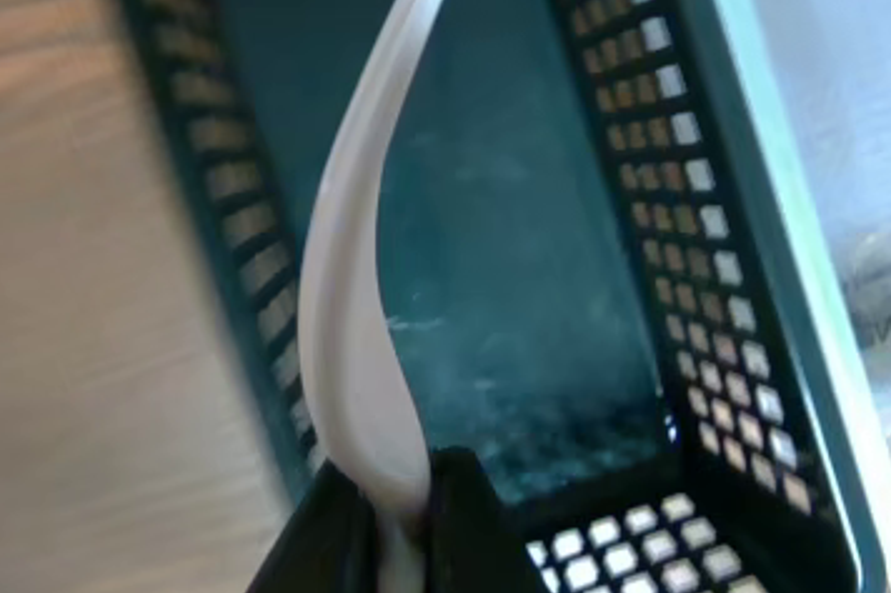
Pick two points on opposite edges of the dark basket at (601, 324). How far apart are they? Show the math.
Physical size ≈ 12.7 cm
Edge pixels: (213, 272), (745, 103)
Size in pixels = √((745 − 213)² + (272 − 103)²) = 558 px
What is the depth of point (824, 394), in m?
0.189
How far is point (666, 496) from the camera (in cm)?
26.2
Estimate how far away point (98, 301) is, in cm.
26.9
